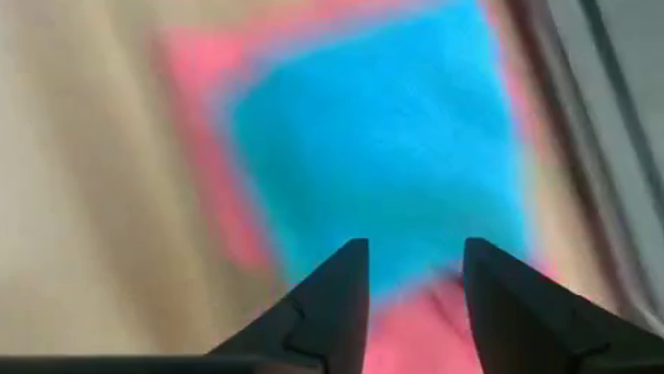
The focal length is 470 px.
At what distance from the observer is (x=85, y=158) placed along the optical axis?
0.234m

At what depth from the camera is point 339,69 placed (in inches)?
6.43

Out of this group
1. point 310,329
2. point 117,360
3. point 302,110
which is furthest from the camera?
point 302,110

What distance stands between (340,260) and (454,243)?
9.4 centimetres

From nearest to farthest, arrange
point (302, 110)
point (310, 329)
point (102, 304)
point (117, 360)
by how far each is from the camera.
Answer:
point (117, 360)
point (310, 329)
point (302, 110)
point (102, 304)

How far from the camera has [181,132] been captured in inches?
9.67

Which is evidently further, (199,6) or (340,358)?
(199,6)

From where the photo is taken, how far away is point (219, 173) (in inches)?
9.76

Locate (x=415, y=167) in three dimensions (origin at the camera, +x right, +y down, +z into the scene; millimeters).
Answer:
(29, -7, 164)

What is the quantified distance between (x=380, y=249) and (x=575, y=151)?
0.203 m

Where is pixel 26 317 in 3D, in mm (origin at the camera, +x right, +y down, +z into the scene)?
(-133, 57, 222)

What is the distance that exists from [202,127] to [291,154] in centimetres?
9.9

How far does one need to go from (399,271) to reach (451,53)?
83 mm

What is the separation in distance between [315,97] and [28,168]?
14.9 centimetres

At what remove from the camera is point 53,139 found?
23.2 centimetres

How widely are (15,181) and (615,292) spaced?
347mm

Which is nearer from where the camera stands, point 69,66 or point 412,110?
point 412,110

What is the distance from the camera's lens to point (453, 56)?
0.552 feet

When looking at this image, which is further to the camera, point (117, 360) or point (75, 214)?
point (75, 214)

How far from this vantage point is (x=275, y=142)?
0.167 metres

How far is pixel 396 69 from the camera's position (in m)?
0.165

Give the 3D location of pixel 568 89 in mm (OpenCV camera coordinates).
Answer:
(163, -67, 309)

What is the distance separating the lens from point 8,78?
23.0 cm
